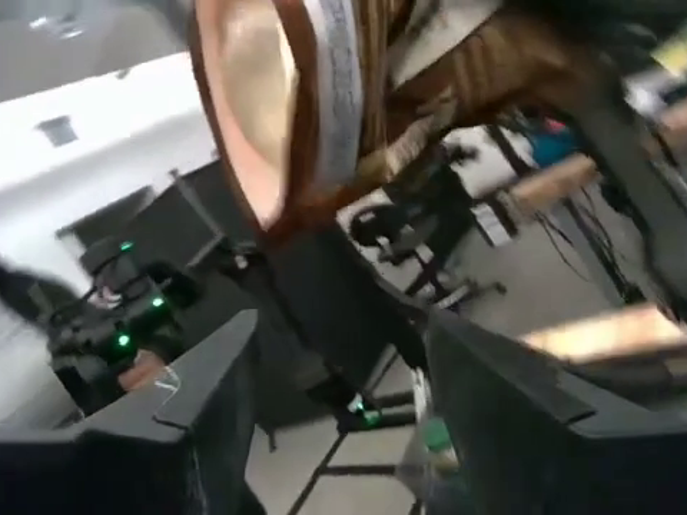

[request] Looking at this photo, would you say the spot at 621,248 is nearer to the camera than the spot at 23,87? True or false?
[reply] true
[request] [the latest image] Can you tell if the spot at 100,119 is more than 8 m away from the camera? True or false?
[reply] false
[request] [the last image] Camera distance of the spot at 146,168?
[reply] 4.14 m
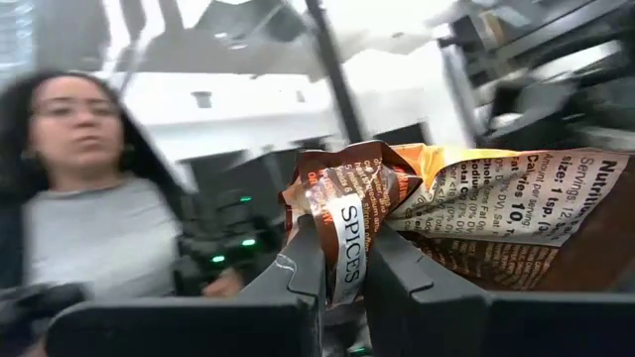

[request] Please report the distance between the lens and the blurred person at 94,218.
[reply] 0.64 m
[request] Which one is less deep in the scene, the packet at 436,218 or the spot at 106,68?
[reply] the packet at 436,218
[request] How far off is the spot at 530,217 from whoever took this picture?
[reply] 0.10 m
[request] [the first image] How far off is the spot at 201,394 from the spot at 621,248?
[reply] 1.94 m
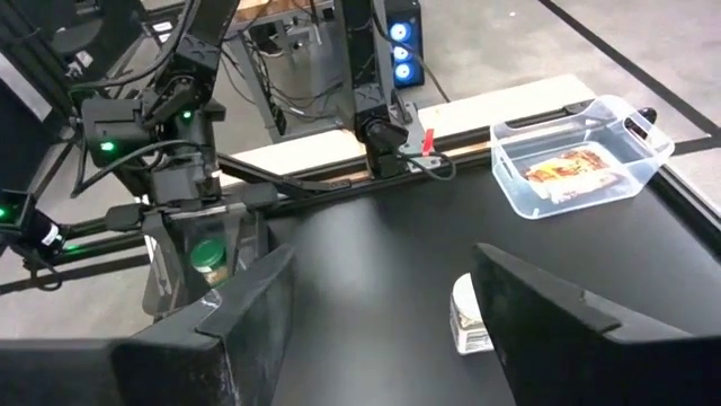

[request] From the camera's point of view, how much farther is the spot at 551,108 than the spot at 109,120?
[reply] 0.28 m
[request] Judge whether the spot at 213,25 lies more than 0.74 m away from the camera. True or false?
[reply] false
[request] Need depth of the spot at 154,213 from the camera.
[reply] 0.42 m
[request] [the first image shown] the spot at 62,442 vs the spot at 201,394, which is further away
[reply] the spot at 201,394
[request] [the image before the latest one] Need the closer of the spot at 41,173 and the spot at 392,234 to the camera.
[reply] the spot at 392,234
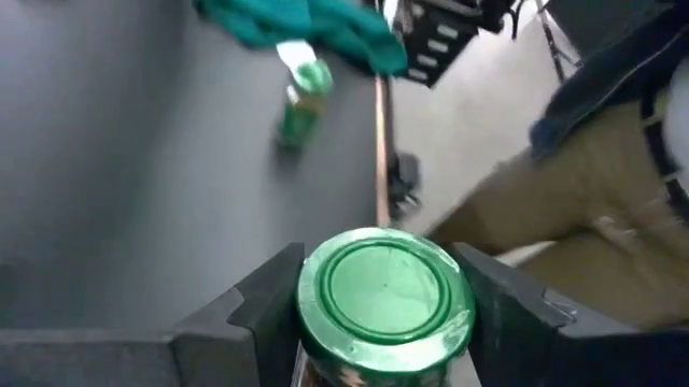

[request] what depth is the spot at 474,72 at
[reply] 1.94 m
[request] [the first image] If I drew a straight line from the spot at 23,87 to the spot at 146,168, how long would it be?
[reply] 1.13 m
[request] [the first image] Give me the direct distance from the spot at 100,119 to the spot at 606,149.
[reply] 4.46 m
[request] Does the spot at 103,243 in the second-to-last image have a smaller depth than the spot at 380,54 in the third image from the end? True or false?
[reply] true
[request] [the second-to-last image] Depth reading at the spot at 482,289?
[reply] 0.10 m
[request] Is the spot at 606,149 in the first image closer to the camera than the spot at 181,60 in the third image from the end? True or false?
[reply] true
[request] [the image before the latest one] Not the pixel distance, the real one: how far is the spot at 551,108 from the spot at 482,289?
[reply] 0.69 m
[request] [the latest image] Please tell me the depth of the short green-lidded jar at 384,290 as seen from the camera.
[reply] 0.09 m
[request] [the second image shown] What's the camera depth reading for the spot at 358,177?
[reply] 0.10 m
